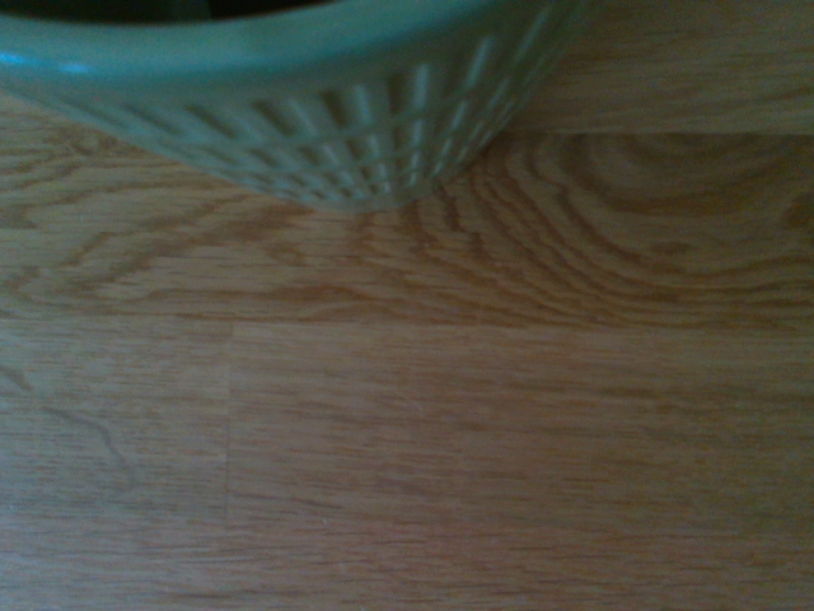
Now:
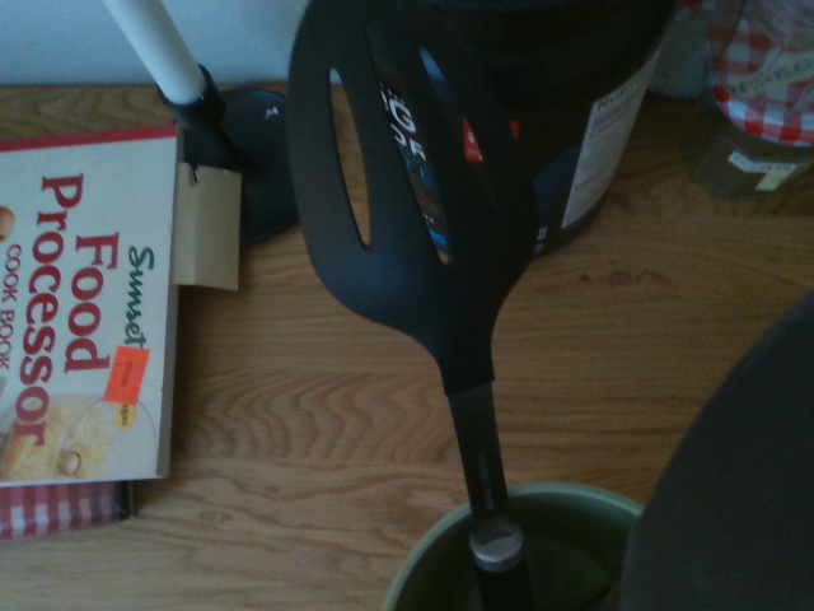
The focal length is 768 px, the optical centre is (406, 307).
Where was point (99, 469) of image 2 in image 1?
out of view
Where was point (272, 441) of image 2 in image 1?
out of view
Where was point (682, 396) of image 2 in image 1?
out of view
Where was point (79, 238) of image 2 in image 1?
out of view
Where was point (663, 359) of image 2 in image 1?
out of view
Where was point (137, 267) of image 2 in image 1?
out of view
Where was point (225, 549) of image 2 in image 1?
out of view
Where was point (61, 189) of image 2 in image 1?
out of view
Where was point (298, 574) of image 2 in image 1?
out of view
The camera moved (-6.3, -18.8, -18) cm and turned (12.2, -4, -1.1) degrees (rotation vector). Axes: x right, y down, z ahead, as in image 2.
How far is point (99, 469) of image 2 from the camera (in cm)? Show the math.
Match in image 1: out of view, so can't triangulate
Depth ≈ 37.9 cm
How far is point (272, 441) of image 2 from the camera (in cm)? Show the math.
Match in image 1: out of view, so can't triangulate
Depth ≈ 41.1 cm
